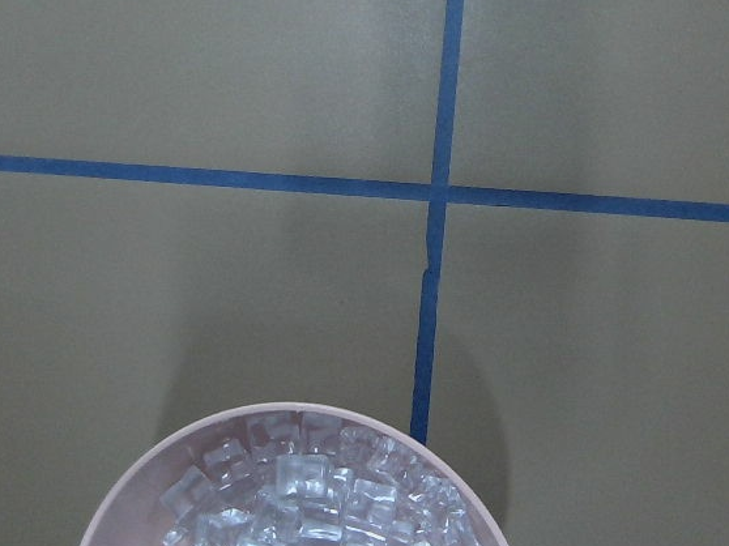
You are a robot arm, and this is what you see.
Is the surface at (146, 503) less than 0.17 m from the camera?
No.
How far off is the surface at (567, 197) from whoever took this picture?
Around 0.350 m.
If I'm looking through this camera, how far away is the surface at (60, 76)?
Around 0.374 m.
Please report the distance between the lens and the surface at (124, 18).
Around 0.372 m.
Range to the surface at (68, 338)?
Around 0.368 m.
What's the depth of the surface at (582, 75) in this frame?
Around 0.351 m.
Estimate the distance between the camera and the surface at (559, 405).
Around 0.347 m.
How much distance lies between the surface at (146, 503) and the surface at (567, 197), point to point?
Around 0.278 m.
